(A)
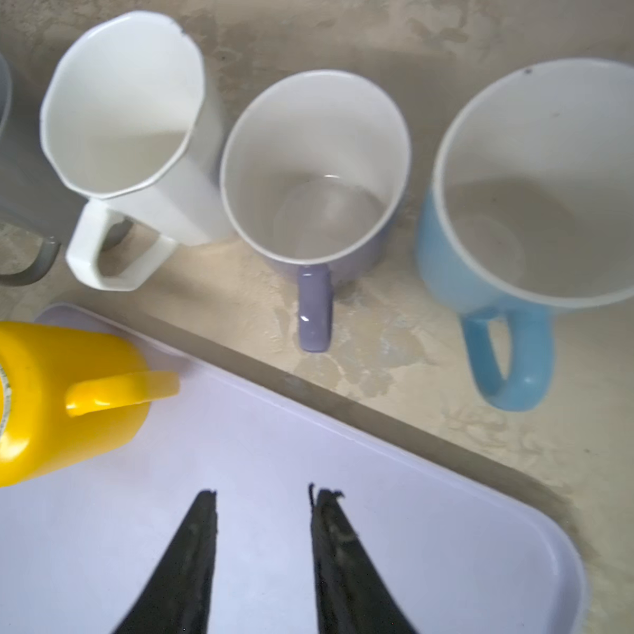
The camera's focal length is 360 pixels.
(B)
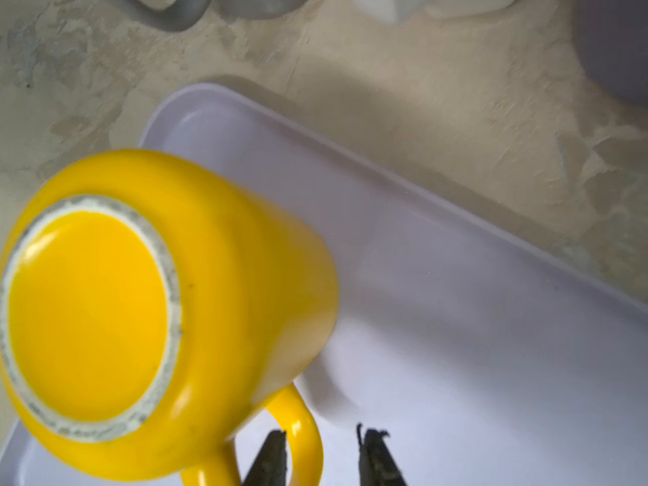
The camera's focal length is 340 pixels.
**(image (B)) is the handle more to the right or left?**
Left

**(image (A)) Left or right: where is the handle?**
Left

